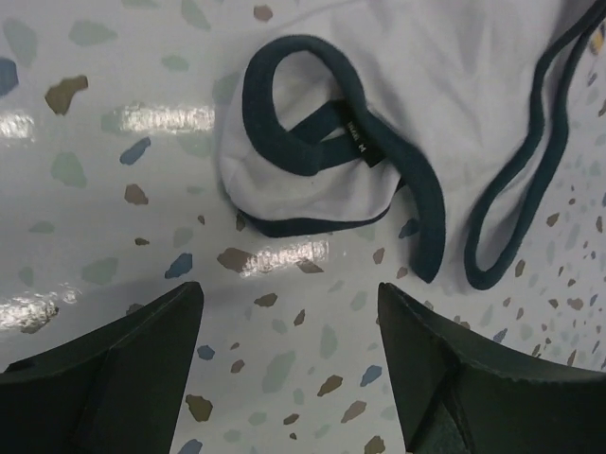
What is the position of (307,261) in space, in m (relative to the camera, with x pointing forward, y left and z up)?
(0.215, 0.001, -0.018)

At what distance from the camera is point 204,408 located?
198 millimetres

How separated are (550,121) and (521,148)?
2.9 centimetres

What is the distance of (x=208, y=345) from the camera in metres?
0.194

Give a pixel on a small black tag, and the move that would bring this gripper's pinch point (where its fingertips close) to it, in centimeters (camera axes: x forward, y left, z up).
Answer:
(357, 141), offset (5.7, -3.5, 7.4)

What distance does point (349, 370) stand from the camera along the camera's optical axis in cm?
24.1

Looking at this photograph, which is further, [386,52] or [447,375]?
[386,52]

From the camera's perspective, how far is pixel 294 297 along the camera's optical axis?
215 mm

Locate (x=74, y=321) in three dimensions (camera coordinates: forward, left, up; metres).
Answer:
(0.164, 0.106, -0.041)

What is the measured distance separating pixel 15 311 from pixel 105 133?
84 mm

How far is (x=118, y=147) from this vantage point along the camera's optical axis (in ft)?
0.535

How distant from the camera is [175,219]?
0.585 feet

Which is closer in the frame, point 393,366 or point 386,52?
point 393,366

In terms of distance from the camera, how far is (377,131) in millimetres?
197

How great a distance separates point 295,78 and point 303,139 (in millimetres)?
28

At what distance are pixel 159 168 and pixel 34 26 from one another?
7.0 centimetres

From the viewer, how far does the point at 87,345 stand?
8.4 cm

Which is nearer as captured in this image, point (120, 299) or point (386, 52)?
point (120, 299)
